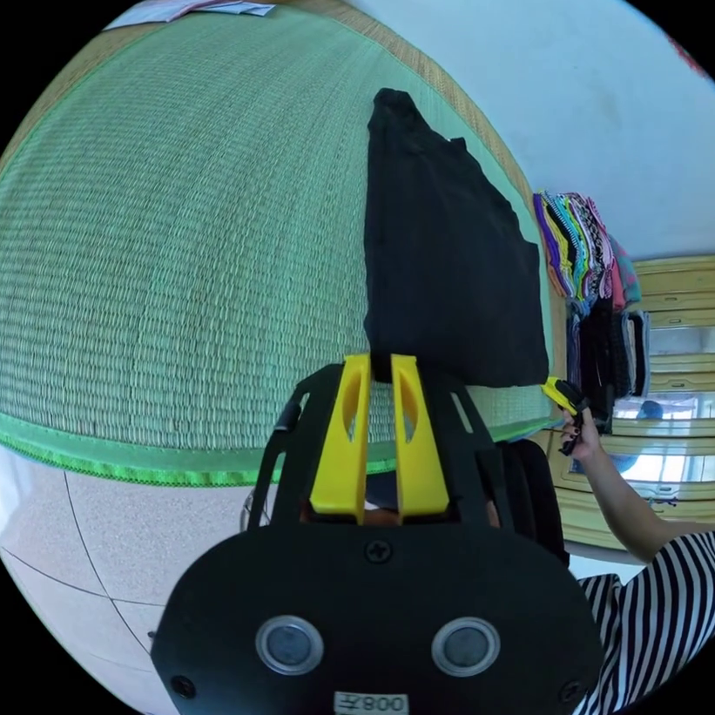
- By how much does the camera's distance to the point at (414,208) exceed its distance to the point at (347,269)?
- ~1.6 inches
- Depth to the point at (190,427), please.
- ~5.7 inches
- Report the depth value at the point at (449,255).
- ~11.9 inches
- camera distance: the point at (484,309) less than the point at (501,561)? Yes or no?
- no
